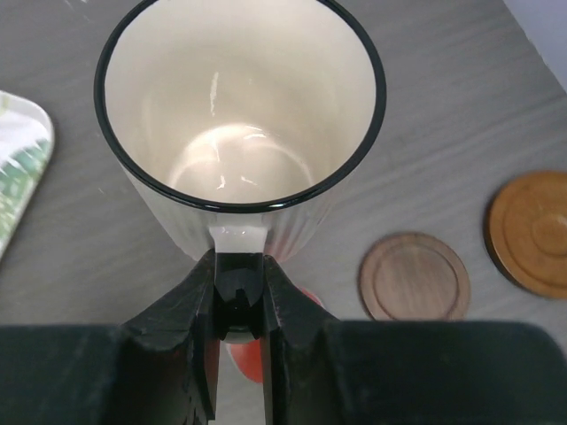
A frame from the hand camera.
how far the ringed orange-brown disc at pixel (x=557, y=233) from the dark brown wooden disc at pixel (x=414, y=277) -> approximately 129 mm
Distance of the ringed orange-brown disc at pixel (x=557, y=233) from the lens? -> approximately 343 mm
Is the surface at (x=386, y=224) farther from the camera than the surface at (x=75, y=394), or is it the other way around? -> the surface at (x=386, y=224)
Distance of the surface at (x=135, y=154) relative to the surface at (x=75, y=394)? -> approximately 109 mm
